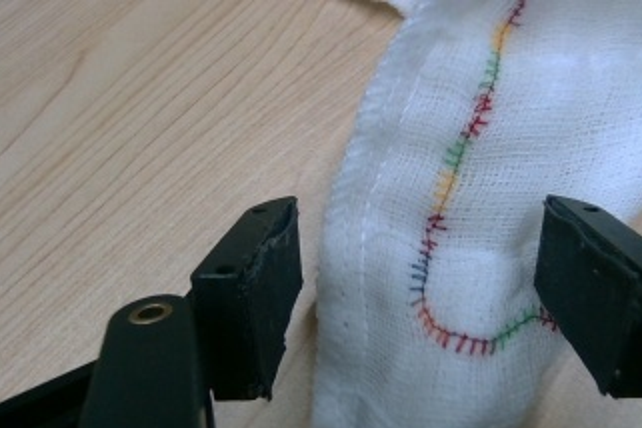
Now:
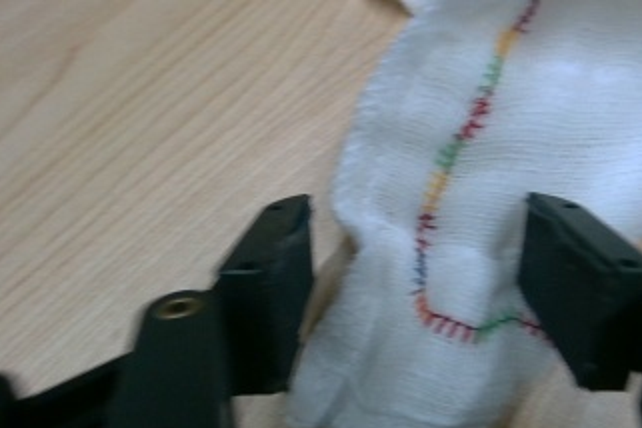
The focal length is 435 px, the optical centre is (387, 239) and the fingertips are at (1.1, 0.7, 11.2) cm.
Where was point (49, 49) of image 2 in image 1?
[61, 52]
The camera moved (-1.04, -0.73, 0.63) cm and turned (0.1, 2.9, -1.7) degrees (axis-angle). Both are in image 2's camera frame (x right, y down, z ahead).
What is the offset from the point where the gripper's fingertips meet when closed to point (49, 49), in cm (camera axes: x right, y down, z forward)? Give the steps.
In image 1: (61, 52)
Lens distortion: small
Corrected for the turn = (61, 52) rotated by (-0.1, -2.9, 1.7) degrees = (32, 35)
Parallax in x = 32 - 49 = -17 px
Pixels from centre = 32 - 387 = -355 px
Depth = (focal length × move right - pixels from centre × move ahead) / parallax = (435 × (-1.04) - (-355) × 0.63) / (-17) = (-452.4 - (-223.65)) / (-17) = -228.75 / (-17) = 13.5 cm
Right of the camera ≈ -10.7 cm
Down from the camera ≈ -5.9 cm
From the fingertips = (right, down, depth) - fingertips = (-10.7, -5.9, 13.5) - (1.1, 0.7, 11.2) = (-11.8, -6.6, 2.3) cm
Between the fingers? no
